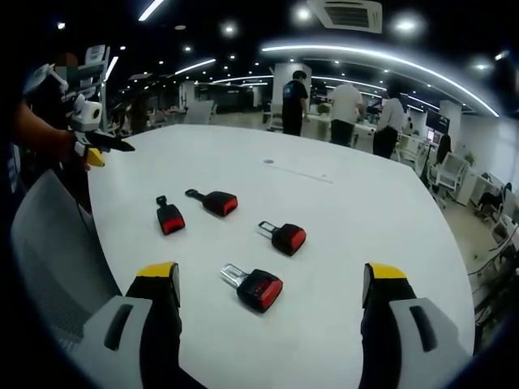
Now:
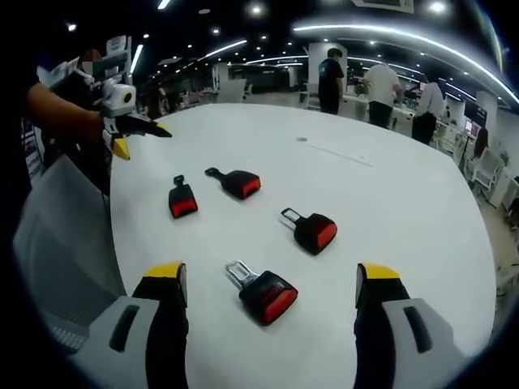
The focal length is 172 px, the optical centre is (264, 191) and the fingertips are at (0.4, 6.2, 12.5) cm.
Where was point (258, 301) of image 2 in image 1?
[253, 292]
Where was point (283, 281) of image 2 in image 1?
[271, 275]
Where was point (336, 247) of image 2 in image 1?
[308, 249]
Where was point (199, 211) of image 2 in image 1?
[186, 228]
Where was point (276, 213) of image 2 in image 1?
[254, 226]
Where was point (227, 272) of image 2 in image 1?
[221, 275]
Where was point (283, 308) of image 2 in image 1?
[274, 297]
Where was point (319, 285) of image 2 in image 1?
[298, 278]
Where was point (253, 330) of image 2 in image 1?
[250, 318]
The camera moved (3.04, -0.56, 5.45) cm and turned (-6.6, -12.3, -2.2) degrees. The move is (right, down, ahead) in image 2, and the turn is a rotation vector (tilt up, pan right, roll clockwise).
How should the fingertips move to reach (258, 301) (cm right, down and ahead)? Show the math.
Match in image 1: (253, 292)
Lens distortion: too large to triangulate
Depth by eye ≈ 14.4 cm
Right of the camera ≈ -0.6 cm
Down from the camera ≈ 10.9 cm
Offset = (right, down, depth) - fingertips = (-0.6, 10.9, 14.4) - (0.4, 6.2, 12.5) = (-1.0, 4.7, 1.9) cm
Between the fingers? no
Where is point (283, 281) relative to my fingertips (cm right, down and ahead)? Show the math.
Match in image 1: (271, 275)
Lens distortion: small
With the camera's turn undone = (271, 275) rotated by (6.6, 12.3, 2.2) degrees = (305, 255)
Disparity in y = 255 - 281 = -26 px
Pixels from centre = 255 - 191 = 64 px
Depth = (focal length · move down - pixels from centre · move ahead) / disparity = (172 · (-0.56) - 64 · 5.45) / (-26) = (-96.32 - 348.8) / (-26) = -445.12 / (-26) = 17.1 cm
Right of the camera ≈ 2.1 cm
Down from the camera ≈ 10.0 cm
Offset = (right, down, depth) - fingertips = (2.1, 10.0, 17.1) - (0.4, 6.2, 12.5) = (1.7, 3.8, 4.6) cm
Between the fingers? no
